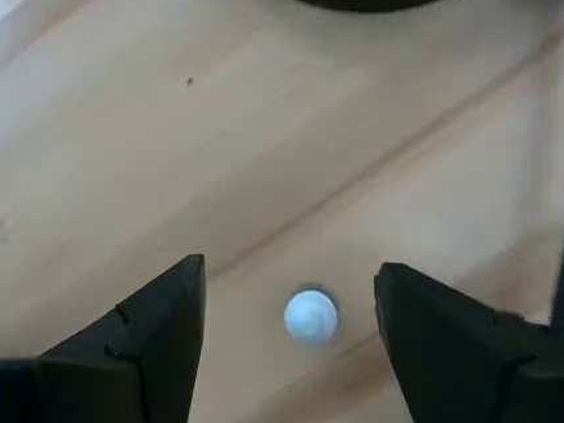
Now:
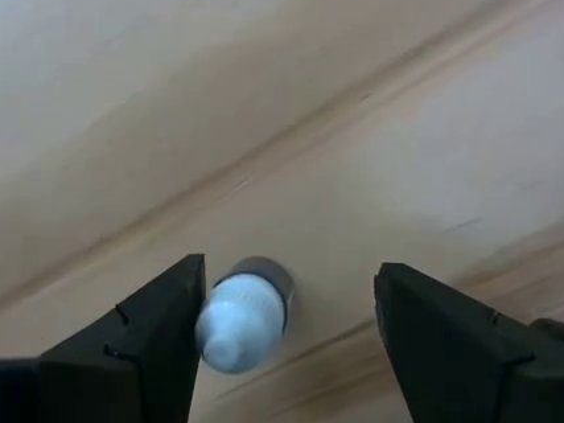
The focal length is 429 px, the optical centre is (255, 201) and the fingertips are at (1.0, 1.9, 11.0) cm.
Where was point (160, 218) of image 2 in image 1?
[237, 266]
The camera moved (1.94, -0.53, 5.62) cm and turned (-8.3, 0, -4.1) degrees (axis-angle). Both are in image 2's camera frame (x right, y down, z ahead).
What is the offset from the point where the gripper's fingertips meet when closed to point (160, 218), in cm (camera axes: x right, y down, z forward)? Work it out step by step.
Match in image 1: (237, 266)
Lens distortion: small
Without the rotation = (237, 266) rotated by (8.3, 0, 4.1) degrees = (235, 202)
Parallax in x = 235 - 160 = 75 px
Pixels from centre = 235 - 255 = -20 px
Depth = (focal length * move right - pixels from centre * move ahead) / parallax = (429 * 1.94 - (-20) * 5.62) / 75 = (832.26 - (-112.4)) / 75 = 944.66 / 75 = 12.6 cm
Right of the camera = (x - centre x) * depth / focal length = (160 - 255) * 12.6 / 429 = -2.8 cm
Down from the camera = (y - centre y) * depth / focal length = (218 - 201) * 12.6 / 429 = 0.5 cm
From the fingertips = (right, down, depth) - fingertips = (-2.8, 0.5, 12.6) - (1.0, 1.9, 11.0) = (-3.8, -1.4, 1.6) cm
Is that point where the fingertips would close? no
